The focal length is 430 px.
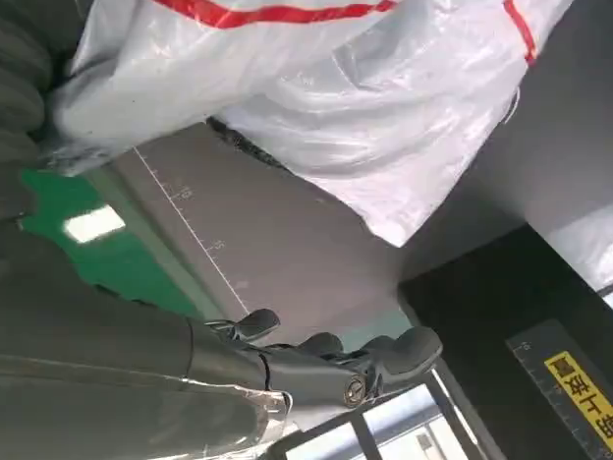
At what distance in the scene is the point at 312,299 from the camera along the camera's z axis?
0.369m

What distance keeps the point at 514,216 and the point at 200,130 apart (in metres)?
0.307

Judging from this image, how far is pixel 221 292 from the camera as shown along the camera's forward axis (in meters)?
0.314

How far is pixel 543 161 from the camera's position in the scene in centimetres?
34.7

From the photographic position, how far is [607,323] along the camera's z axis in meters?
0.322

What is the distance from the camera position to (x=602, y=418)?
11.27 inches

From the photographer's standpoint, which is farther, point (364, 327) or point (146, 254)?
point (364, 327)

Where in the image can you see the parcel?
(334, 85)

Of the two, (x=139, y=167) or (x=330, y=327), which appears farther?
(x=330, y=327)

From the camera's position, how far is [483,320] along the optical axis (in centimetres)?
35.3

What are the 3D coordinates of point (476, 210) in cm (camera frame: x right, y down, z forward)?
(14.7, -1.6, 35.9)

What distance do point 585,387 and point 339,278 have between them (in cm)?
20.3

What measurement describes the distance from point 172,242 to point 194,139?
75 mm

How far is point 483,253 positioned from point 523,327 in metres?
0.080

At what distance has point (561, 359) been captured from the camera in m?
0.317

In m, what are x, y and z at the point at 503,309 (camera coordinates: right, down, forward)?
(0.169, 0.068, 0.354)

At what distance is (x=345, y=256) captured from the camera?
338 mm
